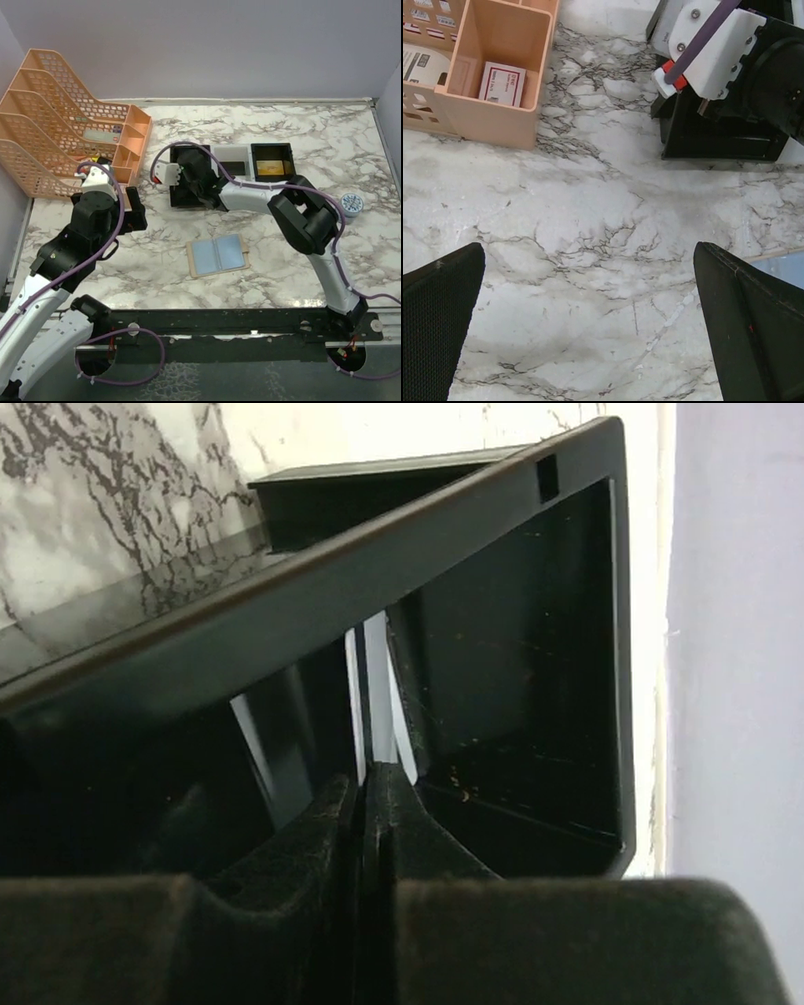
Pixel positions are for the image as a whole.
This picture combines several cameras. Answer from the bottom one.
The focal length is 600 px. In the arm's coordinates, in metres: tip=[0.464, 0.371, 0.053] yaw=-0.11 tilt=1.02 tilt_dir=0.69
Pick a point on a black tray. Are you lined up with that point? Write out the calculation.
Black tray: pixel (428, 516)
Going straight down, the gripper lands at: (318, 756)
Error right in the image: about -0.038 m (measured in the arm's xy plane; from this camera angle, the point appears right of the landing spot)
Error up in the image: about 0.057 m
Image right, in the arm's axes = (cos(yaw), sin(yaw)) = (cos(-0.11), sin(-0.11)) = (0.994, -0.110)
Image up, in the arm's axes = (-sin(yaw), cos(yaw)) = (0.110, 0.994)
Move = error right * image right + error up * image up = -0.038 * (0.994, -0.110) + 0.057 * (0.110, 0.994) = (-0.032, 0.061) m
Target = tip + move = (0.464, 0.371) + (-0.032, 0.061) = (0.432, 0.432) m
Distance to move = sqrt((-0.032)^2 + 0.061^2) = 0.069 m
Lined up (within 0.02 m)? 0.069 >= 0.02, so no
